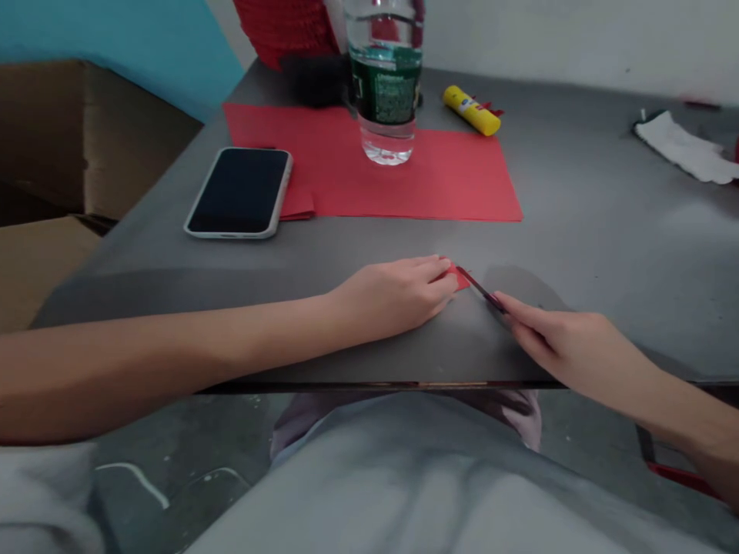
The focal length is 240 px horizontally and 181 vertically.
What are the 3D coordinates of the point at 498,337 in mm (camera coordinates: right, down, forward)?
(121, 76, 205)

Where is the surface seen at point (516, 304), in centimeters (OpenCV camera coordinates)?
(12.3, 3.1, 17.9)

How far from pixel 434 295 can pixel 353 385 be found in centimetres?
12.6

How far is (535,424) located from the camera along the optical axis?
1.195 feet

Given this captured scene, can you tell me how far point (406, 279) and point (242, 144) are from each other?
1.022 ft

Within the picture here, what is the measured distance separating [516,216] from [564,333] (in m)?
0.21

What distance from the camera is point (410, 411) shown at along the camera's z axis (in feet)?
1.01

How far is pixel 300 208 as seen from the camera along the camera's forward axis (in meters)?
0.28

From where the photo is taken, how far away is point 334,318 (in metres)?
0.17

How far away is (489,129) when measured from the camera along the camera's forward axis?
326 millimetres

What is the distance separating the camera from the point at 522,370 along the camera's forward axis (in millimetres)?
189

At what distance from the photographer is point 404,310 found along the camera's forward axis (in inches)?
6.77

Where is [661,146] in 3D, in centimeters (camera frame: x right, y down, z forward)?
(48.6, -29.4, 30.2)

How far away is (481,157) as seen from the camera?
0.31 metres

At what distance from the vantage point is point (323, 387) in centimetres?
21.6
